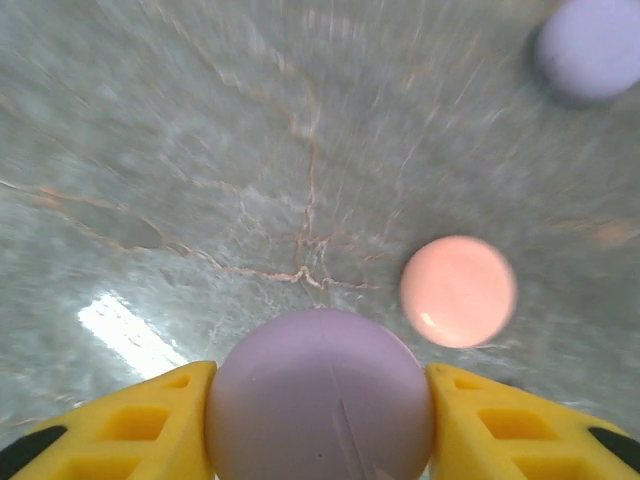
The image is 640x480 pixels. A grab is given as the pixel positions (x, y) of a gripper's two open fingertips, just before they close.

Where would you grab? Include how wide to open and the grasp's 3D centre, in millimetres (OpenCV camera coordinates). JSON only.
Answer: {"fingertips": [[421, 359], [476, 217]], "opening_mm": 71, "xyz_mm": [58, 24, 182]}

